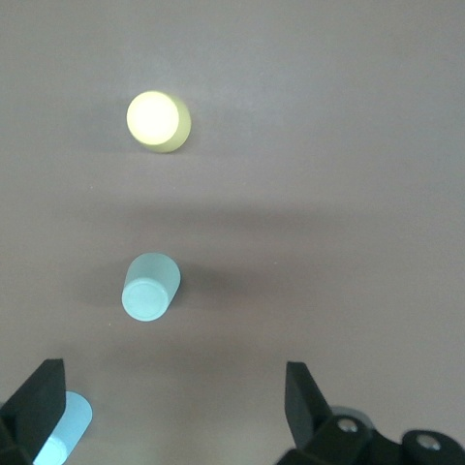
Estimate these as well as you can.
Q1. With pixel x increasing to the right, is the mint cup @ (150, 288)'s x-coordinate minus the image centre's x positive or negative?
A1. Negative.

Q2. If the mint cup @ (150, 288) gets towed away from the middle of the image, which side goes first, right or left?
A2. Left.

